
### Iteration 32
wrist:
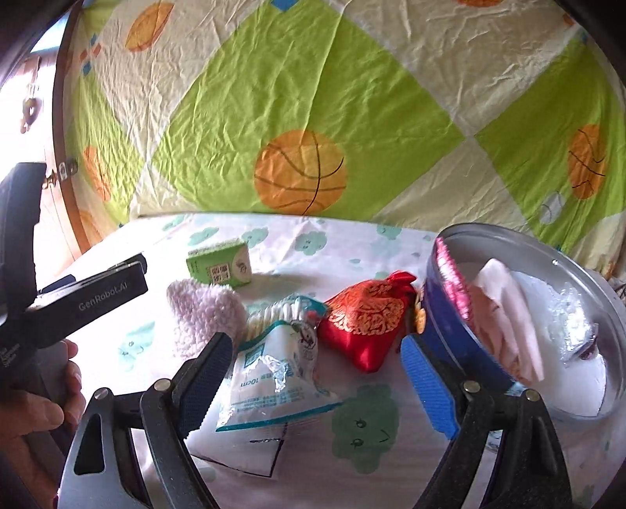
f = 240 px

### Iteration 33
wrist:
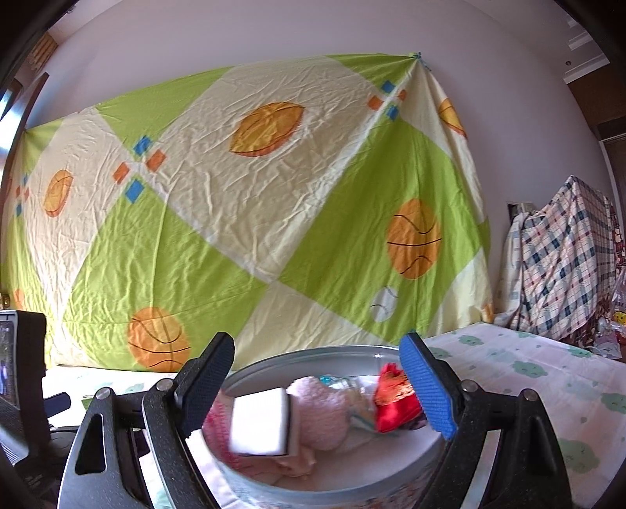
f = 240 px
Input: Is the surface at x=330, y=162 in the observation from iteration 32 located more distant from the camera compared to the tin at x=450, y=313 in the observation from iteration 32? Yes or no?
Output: Yes.
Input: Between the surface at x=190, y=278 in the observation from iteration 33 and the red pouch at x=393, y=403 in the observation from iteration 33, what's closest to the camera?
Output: The nearer one is the red pouch at x=393, y=403 in the observation from iteration 33.
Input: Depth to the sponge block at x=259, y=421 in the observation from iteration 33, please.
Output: Roughly 16.2 centimeters.
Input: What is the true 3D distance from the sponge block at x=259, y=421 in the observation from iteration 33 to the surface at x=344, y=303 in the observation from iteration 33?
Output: It's about 32.1 centimeters.
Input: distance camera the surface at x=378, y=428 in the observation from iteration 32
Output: 13.1 centimeters, roughly.
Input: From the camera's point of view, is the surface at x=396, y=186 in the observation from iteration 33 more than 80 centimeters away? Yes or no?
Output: No.
